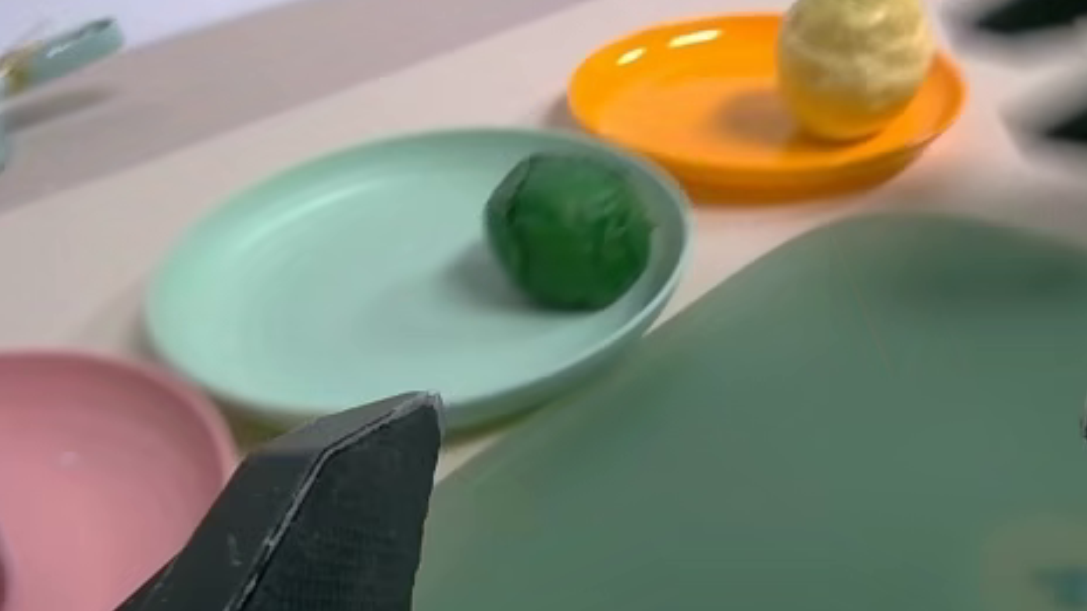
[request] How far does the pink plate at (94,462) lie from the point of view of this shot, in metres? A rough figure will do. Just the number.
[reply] 0.27
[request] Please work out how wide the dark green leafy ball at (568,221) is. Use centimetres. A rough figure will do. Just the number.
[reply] 6
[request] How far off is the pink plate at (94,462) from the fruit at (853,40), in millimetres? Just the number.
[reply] 329
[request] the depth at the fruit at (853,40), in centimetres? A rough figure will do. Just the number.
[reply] 40
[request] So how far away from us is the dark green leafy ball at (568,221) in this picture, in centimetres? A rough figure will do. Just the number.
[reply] 32
